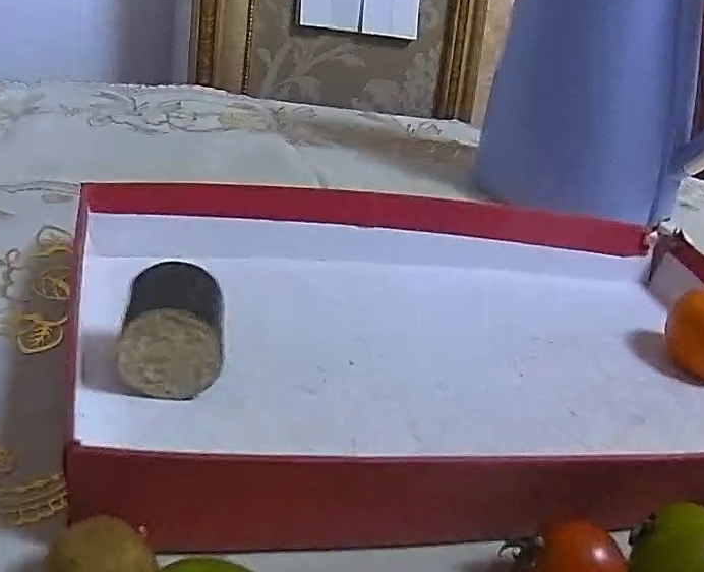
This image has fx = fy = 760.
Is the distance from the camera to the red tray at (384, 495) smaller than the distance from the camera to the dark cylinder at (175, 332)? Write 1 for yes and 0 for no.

1

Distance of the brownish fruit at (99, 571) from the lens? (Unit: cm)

14.6 cm.

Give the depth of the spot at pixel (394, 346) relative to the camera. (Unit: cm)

29.9 cm.

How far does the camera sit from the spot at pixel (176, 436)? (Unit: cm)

22.2 cm.

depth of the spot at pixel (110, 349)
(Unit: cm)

25.5 cm.

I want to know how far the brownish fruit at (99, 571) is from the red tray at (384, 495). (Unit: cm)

7.4 cm.

